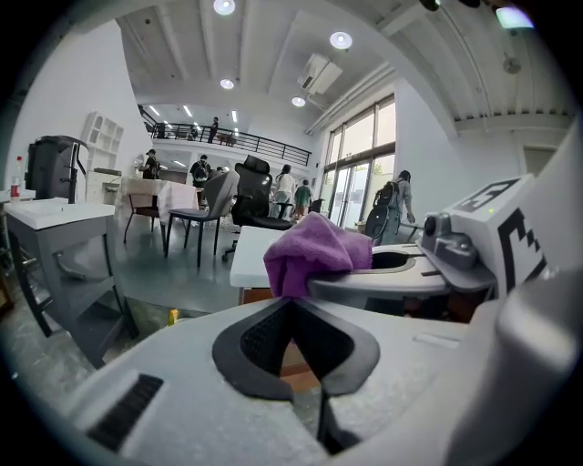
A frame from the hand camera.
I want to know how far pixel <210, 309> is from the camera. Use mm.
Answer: 633 mm.
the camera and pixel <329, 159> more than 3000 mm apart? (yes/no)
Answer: Yes.
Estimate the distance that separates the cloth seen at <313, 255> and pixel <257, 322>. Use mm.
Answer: 58 mm.
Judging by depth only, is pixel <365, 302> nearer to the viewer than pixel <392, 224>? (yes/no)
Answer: Yes.
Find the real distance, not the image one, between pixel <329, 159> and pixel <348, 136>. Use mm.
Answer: 1235 mm.
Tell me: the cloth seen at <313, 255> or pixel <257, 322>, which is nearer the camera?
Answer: Pixel <257, 322>.
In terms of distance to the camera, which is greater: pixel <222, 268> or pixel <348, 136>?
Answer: Pixel <348, 136>.
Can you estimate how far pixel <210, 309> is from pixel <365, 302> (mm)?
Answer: 837 mm.
